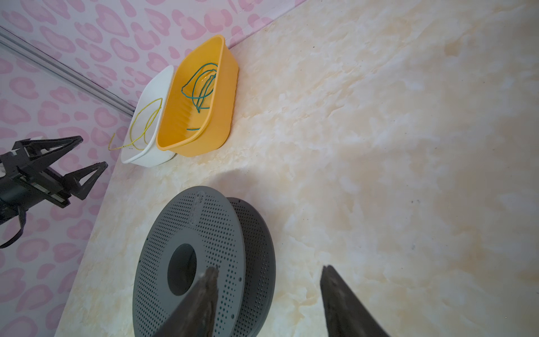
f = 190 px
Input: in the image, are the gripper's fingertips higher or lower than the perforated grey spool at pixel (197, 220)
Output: Lower.
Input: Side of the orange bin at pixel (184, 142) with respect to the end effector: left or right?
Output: Left.
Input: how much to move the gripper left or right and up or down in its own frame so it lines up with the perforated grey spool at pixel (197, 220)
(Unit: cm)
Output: 9.0 centimeters left, then 7.9 centimeters down.
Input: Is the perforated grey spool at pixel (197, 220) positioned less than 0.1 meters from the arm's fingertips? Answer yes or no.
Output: No.
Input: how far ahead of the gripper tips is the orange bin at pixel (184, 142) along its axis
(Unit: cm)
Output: 25.7 centimeters.
